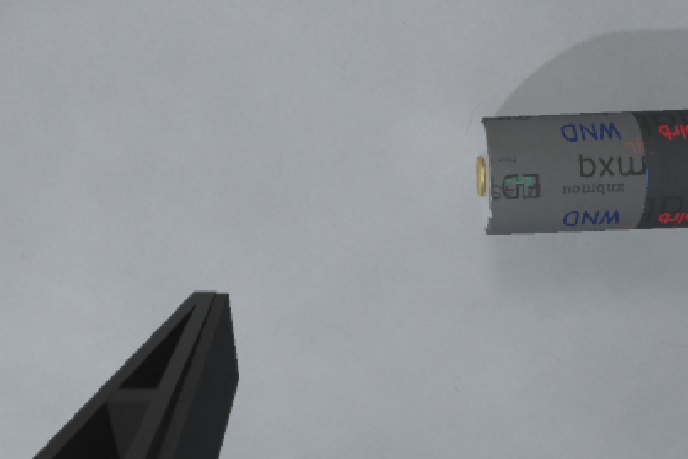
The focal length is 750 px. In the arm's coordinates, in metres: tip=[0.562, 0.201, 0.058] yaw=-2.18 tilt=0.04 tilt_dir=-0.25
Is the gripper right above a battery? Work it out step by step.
Battery: at (604, 171)
Spot straight below the gripper: (448, 170)
Offset right in the image ≈ 0.030 m
Offset up in the image ≈ 0.011 m
Image right, in the arm's axes = (cos(yaw), sin(yaw)) = (cos(-2.18), sin(-2.18)) = (-0.572, -0.820)
Image up, in the arm's axes = (-sin(yaw), cos(yaw)) = (0.820, -0.572)
Move = offset right * image right + offset up * image up = 0.030 * (-0.572, -0.820) + 0.011 * (0.820, -0.572) = (-0.008, -0.031) m
Target = tip + move = (0.562, 0.201) + (-0.008, -0.031) = (0.554, 0.170) m
Distance to move = sqrt((-0.008)^2 + (-0.031)^2) = 0.032 m
Lined up (within 0.02 m)? 0.032 >= 0.02, so no
